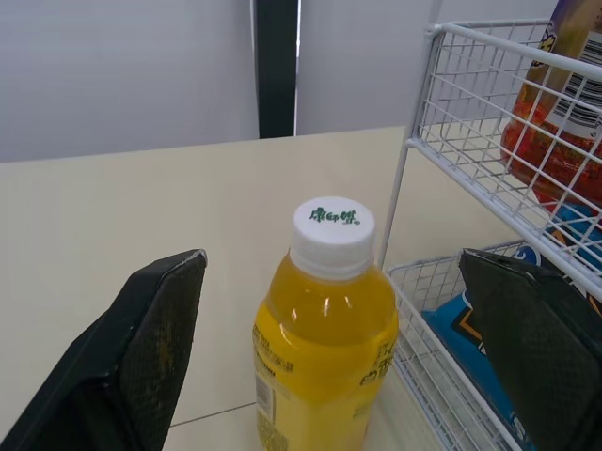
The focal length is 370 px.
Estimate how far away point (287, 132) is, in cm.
68.4
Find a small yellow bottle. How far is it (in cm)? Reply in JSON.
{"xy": [324, 331], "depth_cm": 13.1}
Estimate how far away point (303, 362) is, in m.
0.134
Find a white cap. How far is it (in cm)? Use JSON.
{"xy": [333, 235], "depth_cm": 12.1}
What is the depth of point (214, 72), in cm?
61.9
